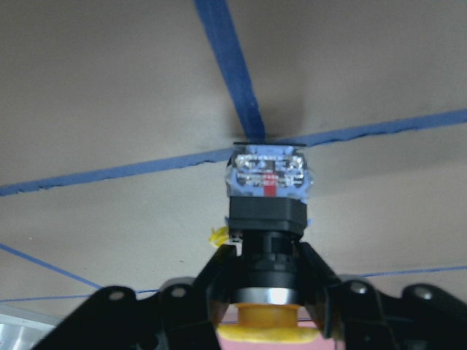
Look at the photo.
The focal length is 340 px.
tool-frame move to the blue tape grid @ x=214, y=14: 1.9 cm to the left / 9.9 cm up / 2.6 cm back
